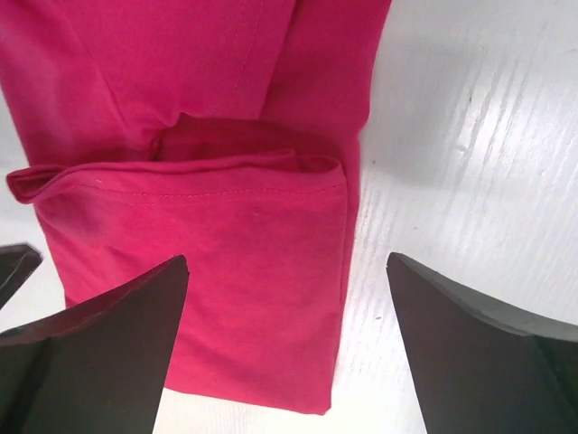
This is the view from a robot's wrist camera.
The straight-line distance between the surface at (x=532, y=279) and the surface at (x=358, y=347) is 4.6 in.
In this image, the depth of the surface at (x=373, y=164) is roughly 7.4 in.
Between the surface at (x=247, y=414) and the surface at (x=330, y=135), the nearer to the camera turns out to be the surface at (x=330, y=135).
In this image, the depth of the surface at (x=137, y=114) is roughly 7.5 in.
